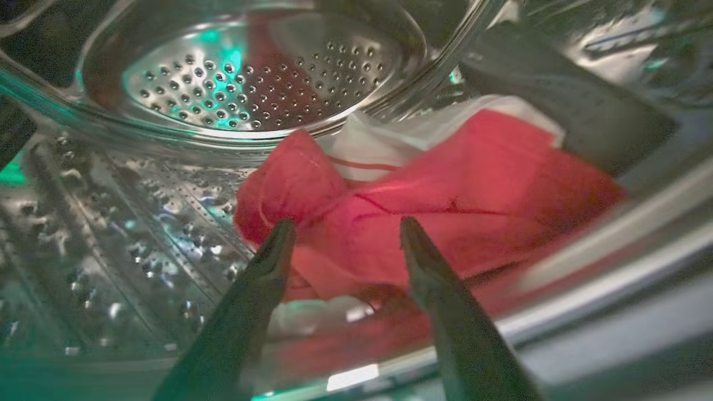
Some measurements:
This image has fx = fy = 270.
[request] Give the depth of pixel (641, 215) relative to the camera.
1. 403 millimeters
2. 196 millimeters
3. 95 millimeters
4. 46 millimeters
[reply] 3
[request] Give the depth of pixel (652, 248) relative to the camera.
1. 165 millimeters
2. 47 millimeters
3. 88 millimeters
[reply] 3
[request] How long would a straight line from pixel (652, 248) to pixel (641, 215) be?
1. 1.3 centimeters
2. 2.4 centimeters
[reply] 1
